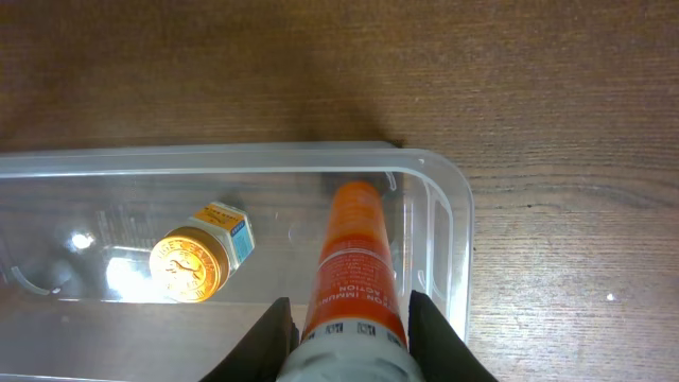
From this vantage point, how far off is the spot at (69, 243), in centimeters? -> 25cm
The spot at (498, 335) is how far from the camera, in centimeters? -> 23cm
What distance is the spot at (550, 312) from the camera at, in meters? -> 0.22m
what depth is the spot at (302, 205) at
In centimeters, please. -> 22cm
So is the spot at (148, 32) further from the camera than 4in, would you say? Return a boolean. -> True
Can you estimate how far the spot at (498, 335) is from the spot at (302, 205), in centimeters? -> 16cm
